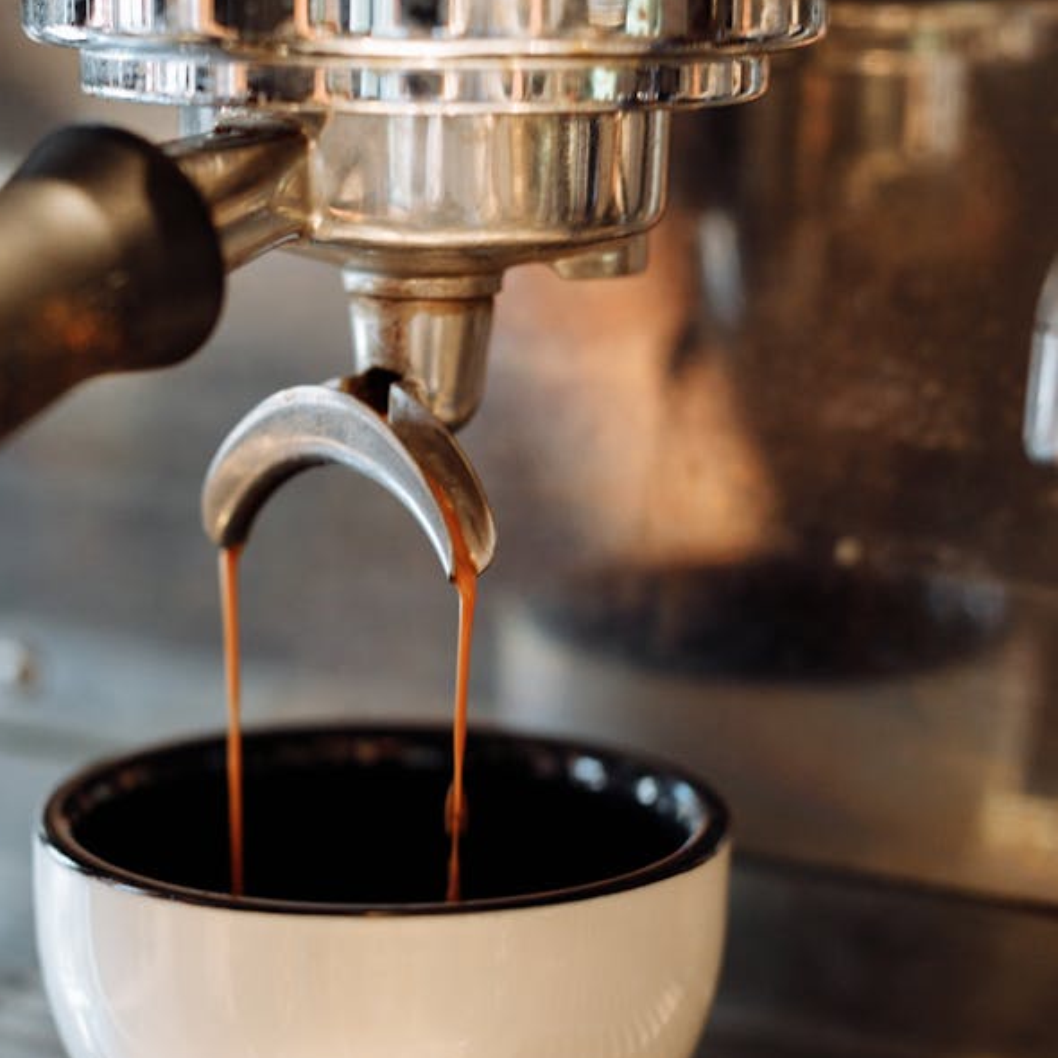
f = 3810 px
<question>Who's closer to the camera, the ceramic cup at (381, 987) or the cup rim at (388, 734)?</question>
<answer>The ceramic cup</answer>
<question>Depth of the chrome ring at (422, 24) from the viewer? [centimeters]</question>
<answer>44.6 cm</answer>
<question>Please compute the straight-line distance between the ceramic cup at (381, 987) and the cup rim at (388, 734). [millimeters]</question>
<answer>80 mm</answer>
